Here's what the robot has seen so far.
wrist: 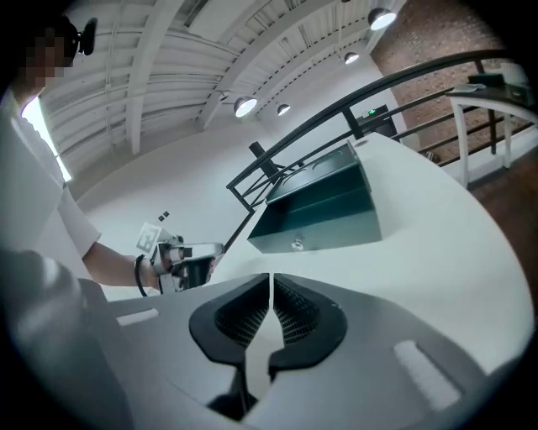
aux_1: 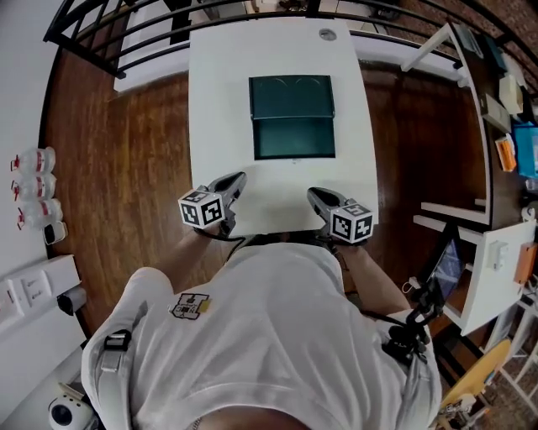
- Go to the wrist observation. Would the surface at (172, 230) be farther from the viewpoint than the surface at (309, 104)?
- no
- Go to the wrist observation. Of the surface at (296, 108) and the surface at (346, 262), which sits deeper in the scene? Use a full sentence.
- Between the surface at (296, 108) and the surface at (346, 262), the greater distance from the camera belongs to the surface at (296, 108).
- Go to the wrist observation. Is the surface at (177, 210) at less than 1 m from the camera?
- no
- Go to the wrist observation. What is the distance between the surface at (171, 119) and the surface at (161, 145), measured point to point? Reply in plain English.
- Straight-line distance, the surface at (171, 119) to the surface at (161, 145): 0.74 m.
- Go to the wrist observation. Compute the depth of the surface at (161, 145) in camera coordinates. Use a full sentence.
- The surface at (161, 145) appears at a camera distance of 2.36 m.
